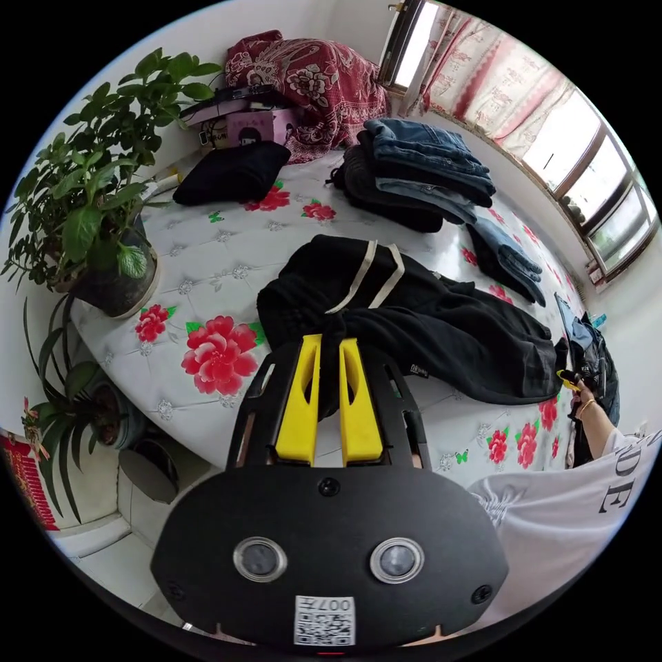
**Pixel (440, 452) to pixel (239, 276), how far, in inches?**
22.2 inches

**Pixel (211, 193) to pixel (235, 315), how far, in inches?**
16.5 inches

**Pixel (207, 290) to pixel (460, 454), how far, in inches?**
25.9 inches

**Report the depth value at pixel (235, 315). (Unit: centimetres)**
33.9 centimetres

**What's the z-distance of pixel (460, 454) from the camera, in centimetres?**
33.5 centimetres

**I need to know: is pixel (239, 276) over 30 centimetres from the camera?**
yep

